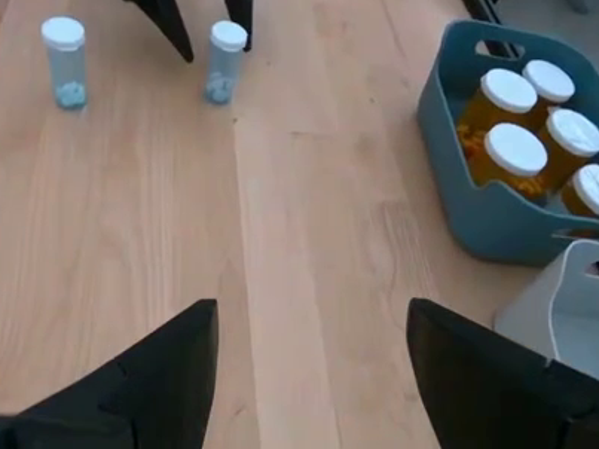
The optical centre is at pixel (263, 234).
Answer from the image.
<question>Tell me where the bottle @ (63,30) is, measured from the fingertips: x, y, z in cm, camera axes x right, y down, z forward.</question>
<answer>[-14.2, -15.2, 20.4]</answer>
